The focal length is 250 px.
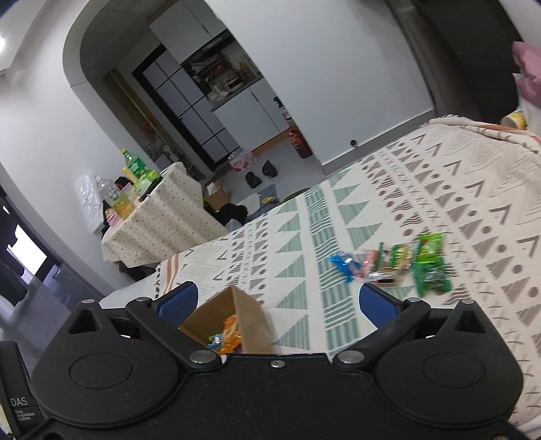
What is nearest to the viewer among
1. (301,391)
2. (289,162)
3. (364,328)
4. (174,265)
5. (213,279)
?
(301,391)

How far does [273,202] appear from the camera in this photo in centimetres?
179.4

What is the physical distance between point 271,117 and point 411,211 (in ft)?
7.926

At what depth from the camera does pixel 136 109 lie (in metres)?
2.735

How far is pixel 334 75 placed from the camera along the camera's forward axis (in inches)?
50.03

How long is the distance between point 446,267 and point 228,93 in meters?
2.745

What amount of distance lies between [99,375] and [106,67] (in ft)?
12.026

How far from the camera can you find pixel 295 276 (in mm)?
510

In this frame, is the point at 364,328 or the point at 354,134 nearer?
the point at 364,328

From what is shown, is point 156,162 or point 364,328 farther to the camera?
point 156,162

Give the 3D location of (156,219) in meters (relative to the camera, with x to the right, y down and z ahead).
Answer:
(-0.498, -0.016, 0.963)

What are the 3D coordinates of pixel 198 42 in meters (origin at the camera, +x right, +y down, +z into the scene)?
(-0.851, -1.952, 2.113)

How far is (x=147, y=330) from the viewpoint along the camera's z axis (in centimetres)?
6.6

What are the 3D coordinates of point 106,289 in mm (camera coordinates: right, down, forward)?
(-1299, 502, 1555)

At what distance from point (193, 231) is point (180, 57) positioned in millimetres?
2325

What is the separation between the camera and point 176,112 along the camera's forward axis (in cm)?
294.2

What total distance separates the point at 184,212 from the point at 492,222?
1060mm

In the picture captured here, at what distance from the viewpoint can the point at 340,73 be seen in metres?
1.259

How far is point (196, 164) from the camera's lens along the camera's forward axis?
3.329m

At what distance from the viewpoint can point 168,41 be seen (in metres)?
2.062

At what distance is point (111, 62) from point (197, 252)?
122.89 inches

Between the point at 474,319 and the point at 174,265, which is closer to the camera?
the point at 474,319

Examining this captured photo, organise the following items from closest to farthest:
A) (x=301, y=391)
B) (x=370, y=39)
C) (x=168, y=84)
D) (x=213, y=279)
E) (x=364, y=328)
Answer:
(x=301, y=391), (x=364, y=328), (x=213, y=279), (x=370, y=39), (x=168, y=84)
